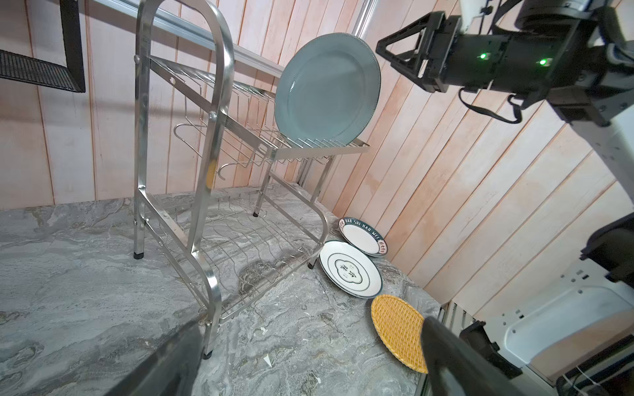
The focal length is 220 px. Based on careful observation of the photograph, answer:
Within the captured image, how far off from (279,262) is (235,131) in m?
0.397

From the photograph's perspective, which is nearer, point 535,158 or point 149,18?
point 149,18

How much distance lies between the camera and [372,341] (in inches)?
19.19

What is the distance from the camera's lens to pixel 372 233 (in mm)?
861

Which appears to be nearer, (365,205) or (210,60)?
(210,60)

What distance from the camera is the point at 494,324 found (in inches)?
16.24

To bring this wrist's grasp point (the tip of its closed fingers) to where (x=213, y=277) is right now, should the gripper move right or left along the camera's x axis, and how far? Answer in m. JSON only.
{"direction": "left", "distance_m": 0.126}

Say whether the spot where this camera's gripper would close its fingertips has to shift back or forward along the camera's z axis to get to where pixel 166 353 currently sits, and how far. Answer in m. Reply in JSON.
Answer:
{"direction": "back", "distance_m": 0.019}

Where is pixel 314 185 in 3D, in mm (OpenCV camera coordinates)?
(19, -78, 1029)

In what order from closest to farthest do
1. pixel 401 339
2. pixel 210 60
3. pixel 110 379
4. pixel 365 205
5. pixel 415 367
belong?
pixel 110 379 < pixel 415 367 < pixel 401 339 < pixel 210 60 < pixel 365 205

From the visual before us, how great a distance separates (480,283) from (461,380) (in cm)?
81.3

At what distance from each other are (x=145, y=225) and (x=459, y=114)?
85.2 centimetres

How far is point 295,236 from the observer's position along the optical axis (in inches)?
26.79

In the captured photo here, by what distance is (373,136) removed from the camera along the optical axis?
0.843 metres

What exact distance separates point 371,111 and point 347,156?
0.530 m

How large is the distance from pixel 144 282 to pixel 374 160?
0.764m

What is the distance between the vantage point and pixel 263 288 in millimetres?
483

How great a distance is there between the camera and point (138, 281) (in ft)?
1.288

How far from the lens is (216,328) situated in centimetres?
31.6

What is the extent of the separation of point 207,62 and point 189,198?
33.2 cm

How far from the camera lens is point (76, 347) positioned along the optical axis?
0.294 meters

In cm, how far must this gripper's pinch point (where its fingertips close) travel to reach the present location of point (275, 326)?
38.0

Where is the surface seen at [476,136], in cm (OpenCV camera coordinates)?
(49.5, -18.9, 65.8)

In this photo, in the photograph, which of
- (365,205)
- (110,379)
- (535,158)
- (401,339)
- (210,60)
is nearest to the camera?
(110,379)

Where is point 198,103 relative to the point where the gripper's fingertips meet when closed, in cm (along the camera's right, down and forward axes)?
(-12.6, -15.8, 15.7)

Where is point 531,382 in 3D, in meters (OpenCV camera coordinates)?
(0.577, 0.434, 0.575)

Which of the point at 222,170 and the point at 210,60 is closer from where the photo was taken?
the point at 210,60
